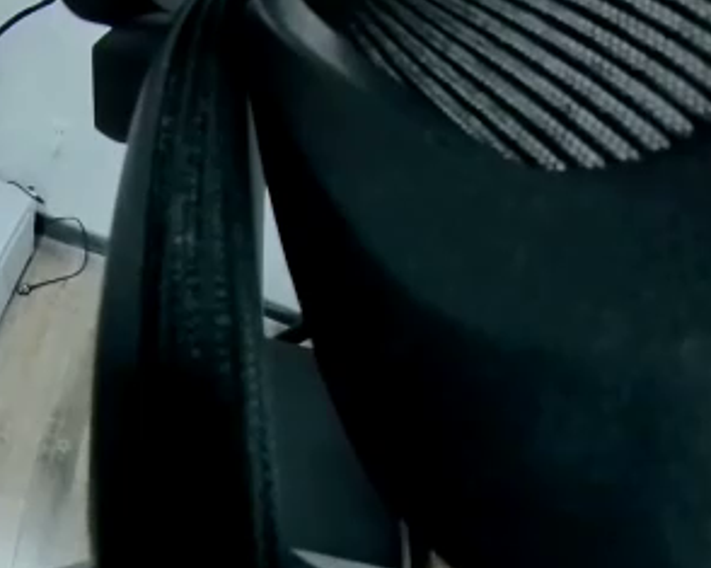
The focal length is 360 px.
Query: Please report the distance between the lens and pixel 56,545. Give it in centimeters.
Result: About 55.4 cm from the camera.
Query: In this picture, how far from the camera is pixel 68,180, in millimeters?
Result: I'd estimate 863 mm.
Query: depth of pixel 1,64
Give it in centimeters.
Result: The depth is 57.8 cm.
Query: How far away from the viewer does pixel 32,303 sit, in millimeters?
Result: Estimated at 837 mm.
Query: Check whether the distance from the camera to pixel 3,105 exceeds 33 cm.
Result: Yes
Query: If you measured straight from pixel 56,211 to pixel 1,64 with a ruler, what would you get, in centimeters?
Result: The distance is about 48.2 cm.
